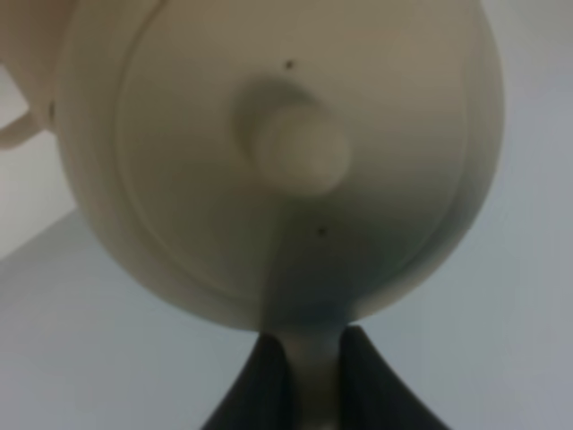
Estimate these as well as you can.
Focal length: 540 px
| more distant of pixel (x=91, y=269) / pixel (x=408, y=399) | pixel (x=91, y=269) |
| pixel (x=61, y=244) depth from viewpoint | 38.0 centimeters |
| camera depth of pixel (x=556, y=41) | 33.2 centimeters |
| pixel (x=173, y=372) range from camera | 38.3 centimeters |
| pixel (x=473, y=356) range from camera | 35.2 centimeters |
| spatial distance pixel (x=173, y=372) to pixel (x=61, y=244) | 11.9 centimeters |
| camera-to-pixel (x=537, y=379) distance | 34.5 centimeters |
